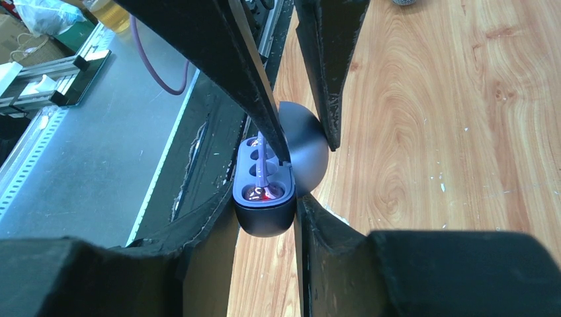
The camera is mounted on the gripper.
The camera is separated from the spot at pixel (363, 200) by 296mm.
The vector from the spot at pixel (82, 183) to the spot at pixel (363, 200) has a length of 464mm.
Taking depth into account, the spot at pixel (59, 96) and the spot at pixel (430, 82) are 751mm apart.
